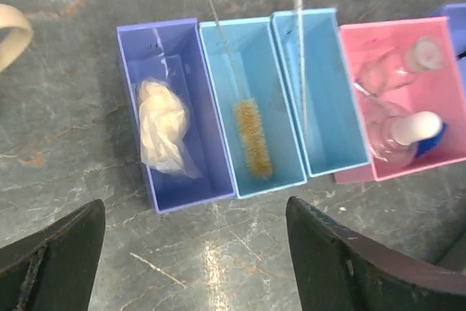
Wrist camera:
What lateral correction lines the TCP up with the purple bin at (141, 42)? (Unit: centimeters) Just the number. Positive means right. -5.3
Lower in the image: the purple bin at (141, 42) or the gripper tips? the gripper tips
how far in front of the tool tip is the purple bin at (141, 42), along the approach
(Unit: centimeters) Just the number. 23.1
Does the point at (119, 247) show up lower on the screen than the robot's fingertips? yes
